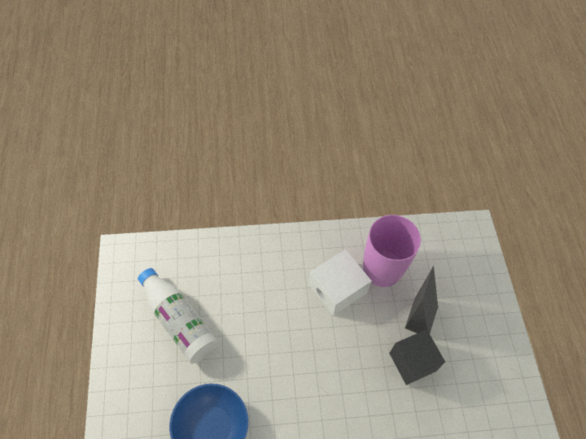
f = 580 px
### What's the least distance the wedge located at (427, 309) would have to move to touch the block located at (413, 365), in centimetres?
1 centimetre

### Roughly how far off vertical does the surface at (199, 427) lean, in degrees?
90°

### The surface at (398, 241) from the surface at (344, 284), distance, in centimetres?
12 centimetres

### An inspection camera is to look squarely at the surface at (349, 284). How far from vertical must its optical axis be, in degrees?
0°

